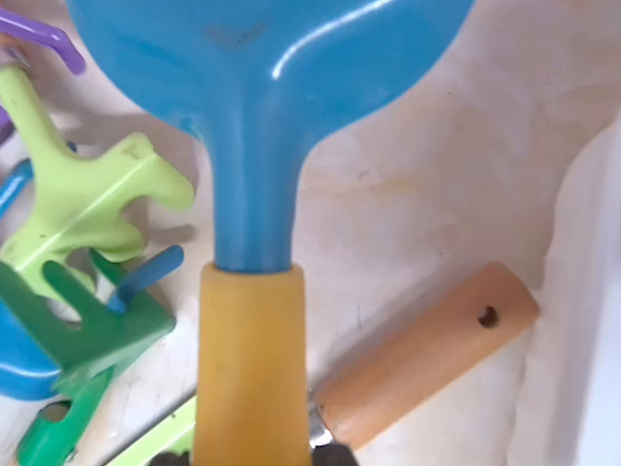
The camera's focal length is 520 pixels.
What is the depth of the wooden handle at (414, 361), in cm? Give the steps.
Actual size ≈ 7.9 cm
Edge pixels: (327, 424), (524, 284)
Size in the image = √((524 - 327)² + (424 - 284)²) = 242 px
Depth = focal length × actual size / size in the image = 520 × 7.9 / 242 = 17.0 cm
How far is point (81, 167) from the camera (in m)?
0.197
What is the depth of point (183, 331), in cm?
21.7
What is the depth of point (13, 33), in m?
0.217
